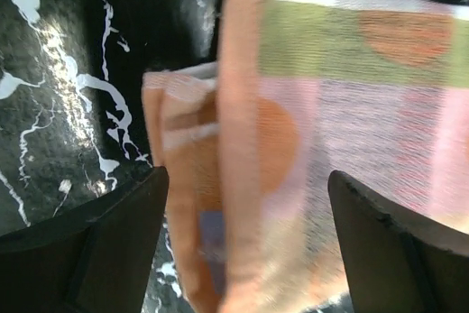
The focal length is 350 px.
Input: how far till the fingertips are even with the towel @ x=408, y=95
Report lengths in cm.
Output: Approximately 4.3 cm.
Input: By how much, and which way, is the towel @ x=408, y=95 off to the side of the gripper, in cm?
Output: Maybe 7.7 cm right.
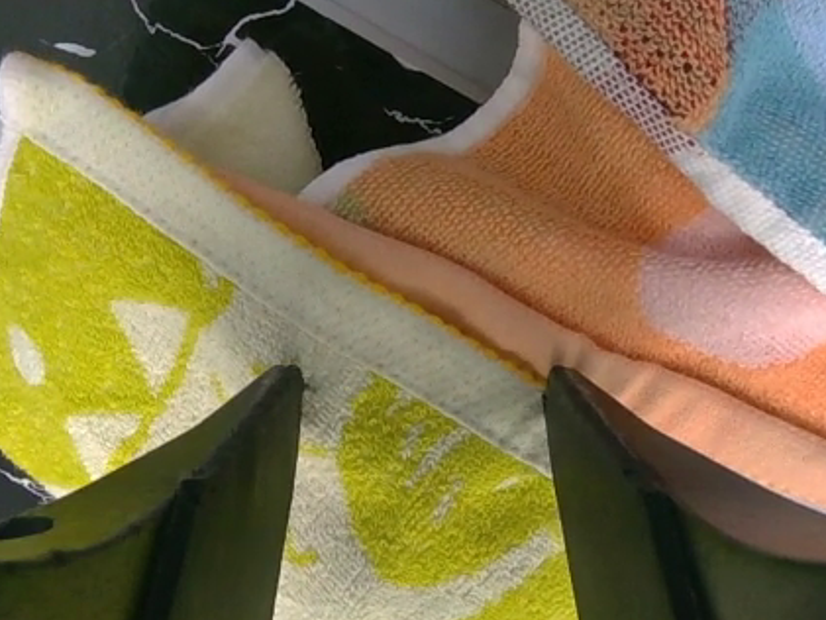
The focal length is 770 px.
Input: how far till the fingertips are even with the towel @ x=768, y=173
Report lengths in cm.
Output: Approximately 1.5 cm.
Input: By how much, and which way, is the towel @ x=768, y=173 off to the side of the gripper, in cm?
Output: Maybe 5.8 cm right.
